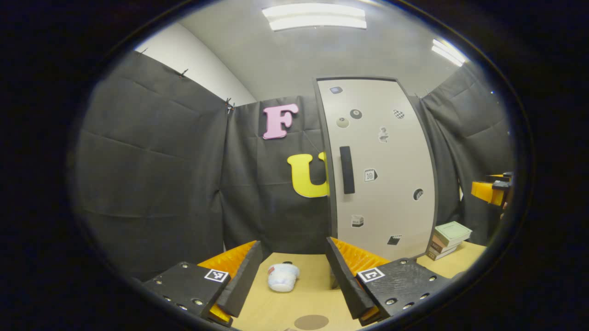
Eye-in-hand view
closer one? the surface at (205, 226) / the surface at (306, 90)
The surface at (205, 226)
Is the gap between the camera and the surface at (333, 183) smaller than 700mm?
Yep
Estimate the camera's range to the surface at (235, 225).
944mm
